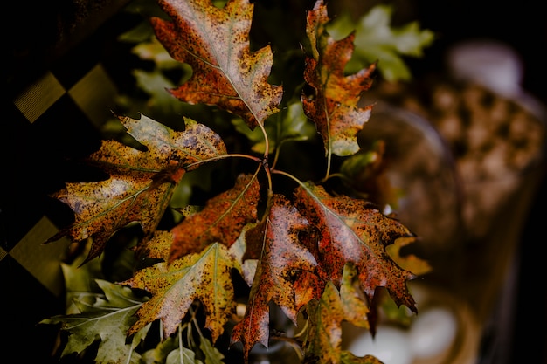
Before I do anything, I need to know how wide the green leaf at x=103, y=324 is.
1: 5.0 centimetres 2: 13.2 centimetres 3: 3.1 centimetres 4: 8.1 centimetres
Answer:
4
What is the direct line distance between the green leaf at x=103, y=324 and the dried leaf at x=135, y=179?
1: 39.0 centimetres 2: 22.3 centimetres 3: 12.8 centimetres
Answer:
3
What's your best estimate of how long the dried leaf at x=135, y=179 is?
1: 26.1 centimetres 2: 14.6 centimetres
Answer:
2
